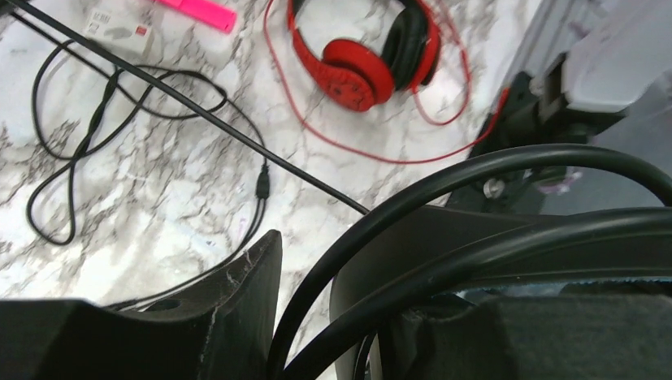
camera distance: the spot at column 453, row 20 less than the spot at column 45, row 58? Answer: No.
Please estimate how far the spot at column 453, row 20 lies from the spot at column 548, row 181. Use cm. Digits only. Answer: 25.7
Along the viewing direction, how far away is the spot at column 215, row 298 in cm? Digits only. Answer: 8.0
distance camera the spot at column 506, row 104
Use cm. Digits only. Answer: 47.7
how far away is the spot at column 548, row 181 from the camera in this shot
Use cm. Digits only. Answer: 45.8
When you look at this photo, can you tell me which of the two, the spot at column 126, row 278 or the spot at column 344, row 251, is positioned farther away from the camera that took it? Answer: spot at column 126, row 278
Any idea how far the spot at column 506, row 104 is from the spot at column 215, row 298 in cm? Digits only. Answer: 49.6
